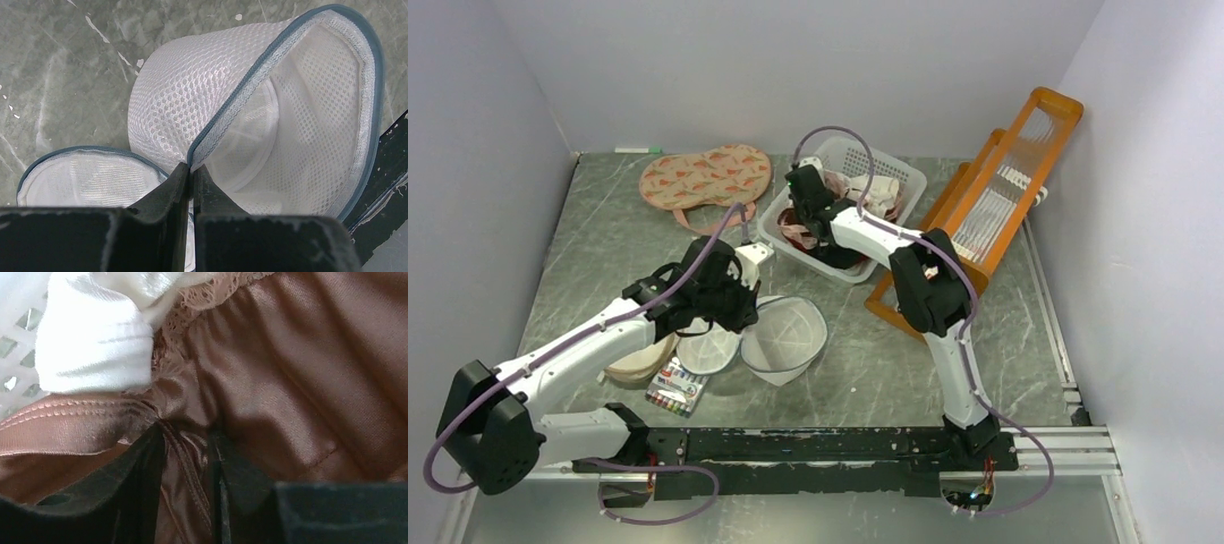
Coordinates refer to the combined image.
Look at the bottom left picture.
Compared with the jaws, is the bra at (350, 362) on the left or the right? right
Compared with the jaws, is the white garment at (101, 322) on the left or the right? left
